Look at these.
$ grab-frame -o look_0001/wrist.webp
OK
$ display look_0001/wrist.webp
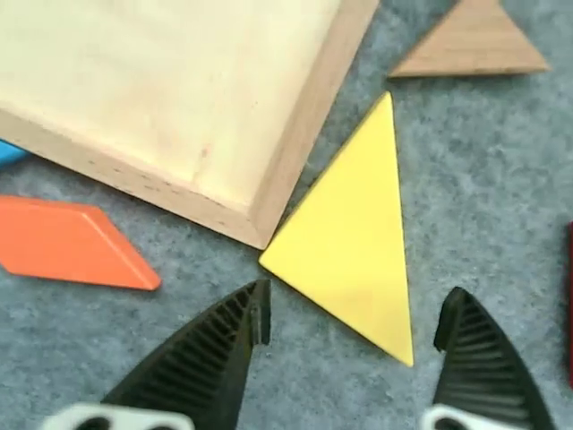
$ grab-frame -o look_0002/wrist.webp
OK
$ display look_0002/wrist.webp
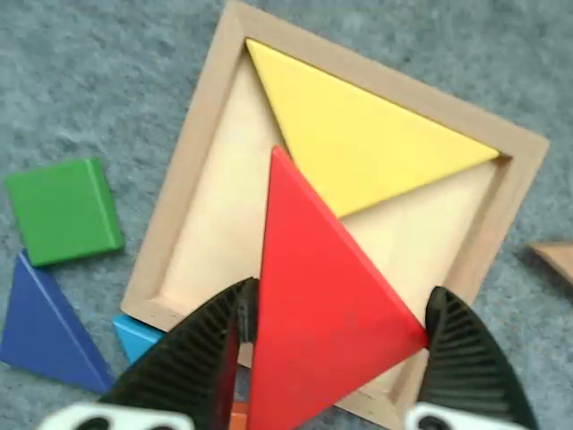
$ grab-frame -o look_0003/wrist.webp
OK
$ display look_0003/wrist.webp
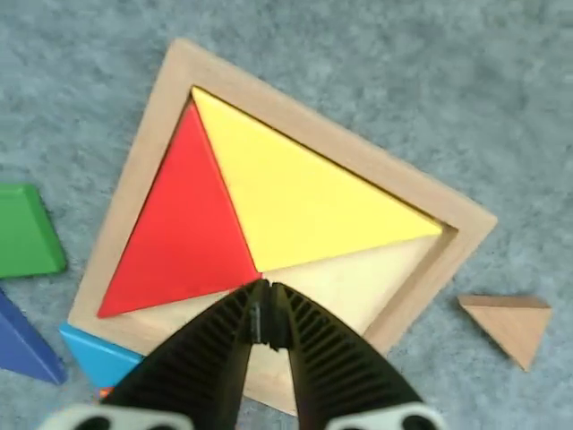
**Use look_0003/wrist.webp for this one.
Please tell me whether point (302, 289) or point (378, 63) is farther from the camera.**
point (302, 289)

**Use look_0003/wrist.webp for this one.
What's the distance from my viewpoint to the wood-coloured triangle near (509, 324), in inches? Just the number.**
6.2

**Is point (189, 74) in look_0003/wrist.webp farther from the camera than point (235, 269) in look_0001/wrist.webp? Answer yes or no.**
no

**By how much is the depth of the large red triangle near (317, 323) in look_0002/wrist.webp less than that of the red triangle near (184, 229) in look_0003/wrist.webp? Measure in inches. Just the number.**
1.2

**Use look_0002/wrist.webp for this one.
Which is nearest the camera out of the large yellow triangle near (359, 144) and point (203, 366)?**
point (203, 366)

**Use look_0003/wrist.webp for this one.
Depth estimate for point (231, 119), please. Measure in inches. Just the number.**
4.9

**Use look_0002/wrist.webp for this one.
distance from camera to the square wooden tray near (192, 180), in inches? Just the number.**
5.8

